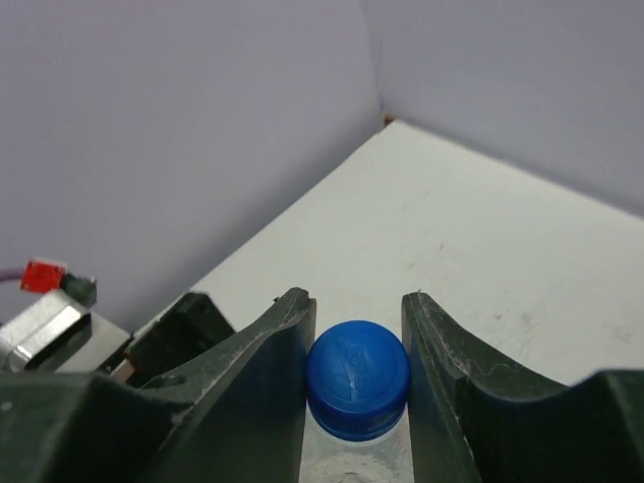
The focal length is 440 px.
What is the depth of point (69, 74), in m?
0.55
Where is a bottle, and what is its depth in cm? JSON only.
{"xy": [364, 365], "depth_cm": 11.9}
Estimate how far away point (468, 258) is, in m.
0.71
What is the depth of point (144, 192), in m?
0.69
